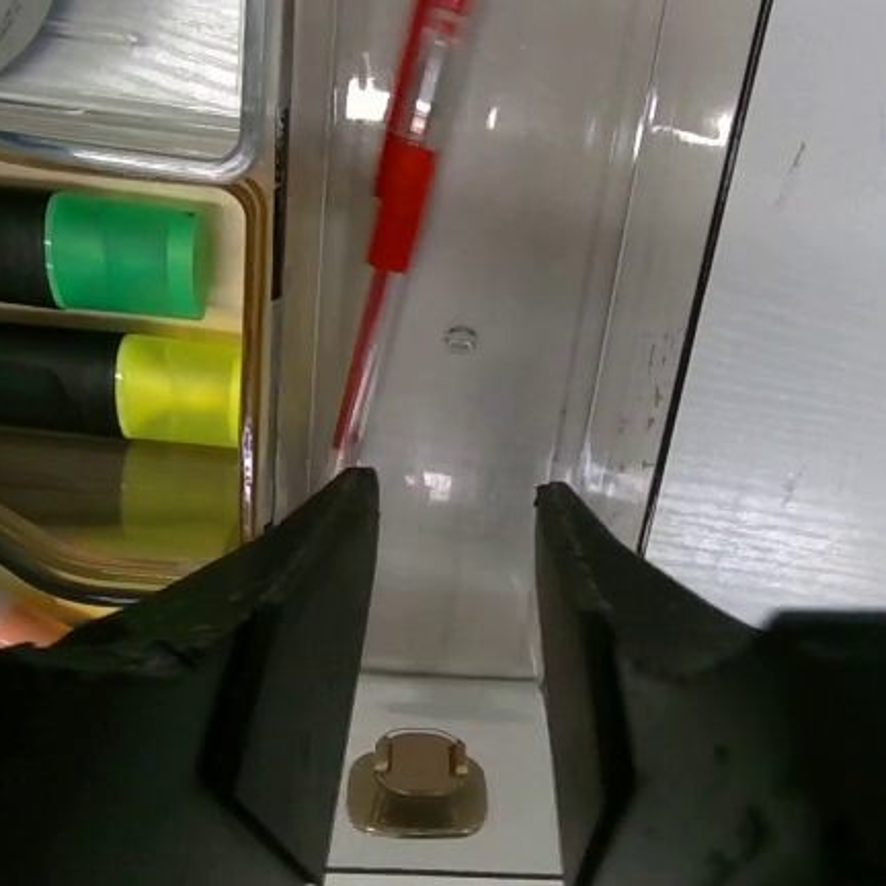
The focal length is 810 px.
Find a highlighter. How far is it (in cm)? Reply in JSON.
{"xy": [76, 251], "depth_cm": 17.8}
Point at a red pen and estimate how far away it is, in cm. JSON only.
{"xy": [446, 5], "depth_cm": 17.9}
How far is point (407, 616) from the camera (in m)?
0.240
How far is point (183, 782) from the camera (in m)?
0.062
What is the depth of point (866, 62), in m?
0.189
